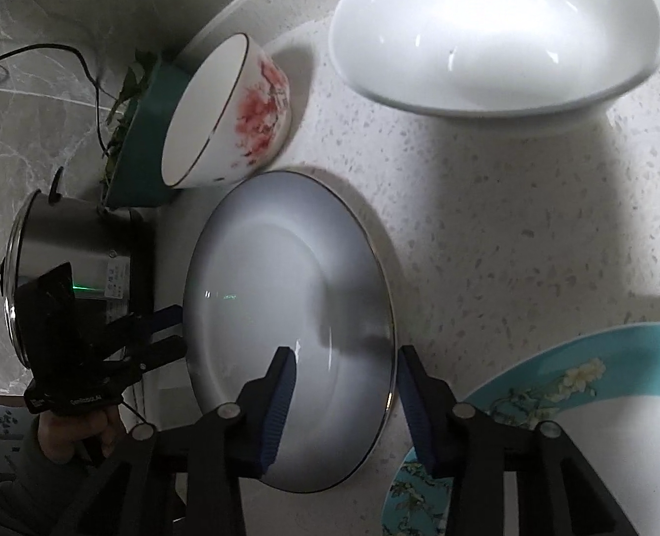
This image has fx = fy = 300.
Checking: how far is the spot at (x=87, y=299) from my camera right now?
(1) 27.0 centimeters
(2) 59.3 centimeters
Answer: (1)
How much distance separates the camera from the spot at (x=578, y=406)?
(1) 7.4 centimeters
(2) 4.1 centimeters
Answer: (1)
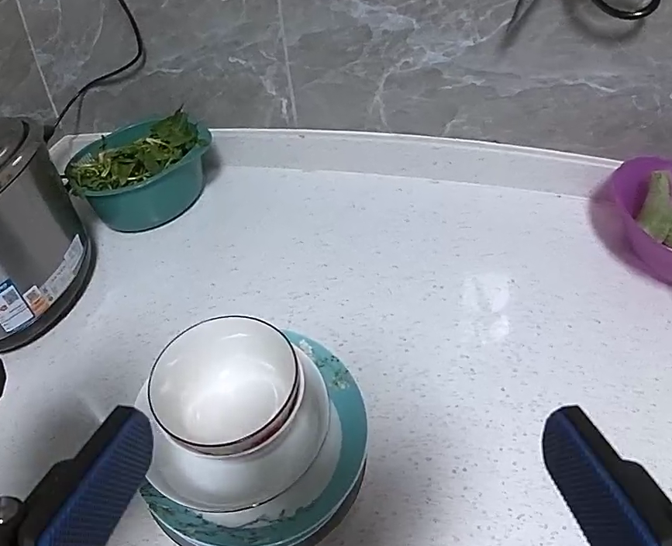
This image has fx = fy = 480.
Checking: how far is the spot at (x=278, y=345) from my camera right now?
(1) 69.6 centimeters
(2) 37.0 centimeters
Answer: (2)
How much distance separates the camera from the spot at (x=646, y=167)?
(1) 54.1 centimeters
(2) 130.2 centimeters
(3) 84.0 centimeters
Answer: (1)
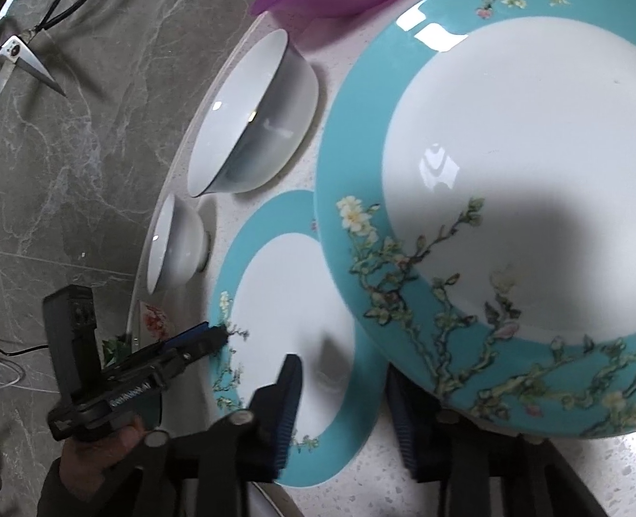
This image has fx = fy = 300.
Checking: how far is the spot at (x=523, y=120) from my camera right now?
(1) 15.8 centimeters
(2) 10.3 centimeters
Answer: (2)
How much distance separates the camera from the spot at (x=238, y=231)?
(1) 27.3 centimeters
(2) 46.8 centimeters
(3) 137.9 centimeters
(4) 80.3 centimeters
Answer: (1)
